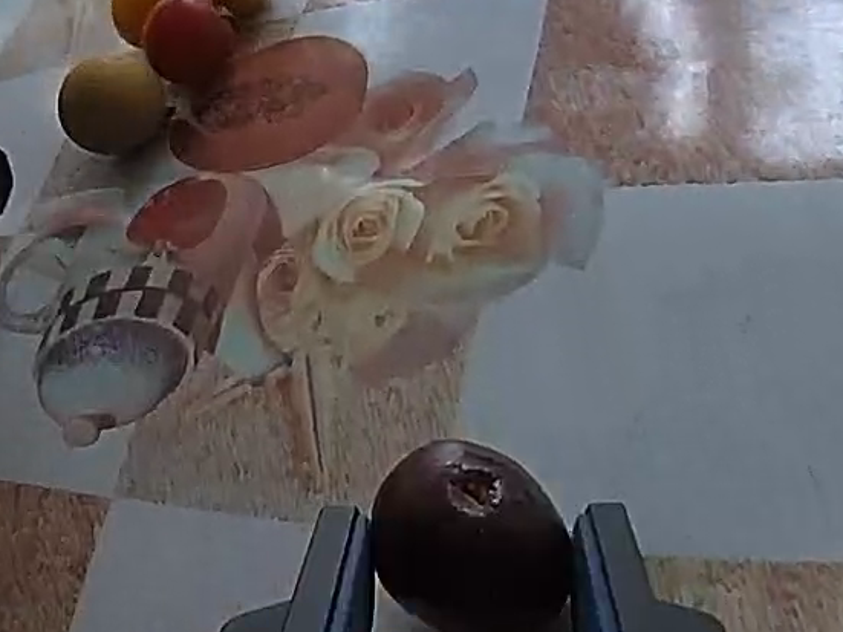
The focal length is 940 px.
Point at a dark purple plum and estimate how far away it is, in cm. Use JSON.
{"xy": [475, 542], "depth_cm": 11.2}
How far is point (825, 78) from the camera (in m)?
0.162
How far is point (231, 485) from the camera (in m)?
0.158
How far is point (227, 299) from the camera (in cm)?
18.2
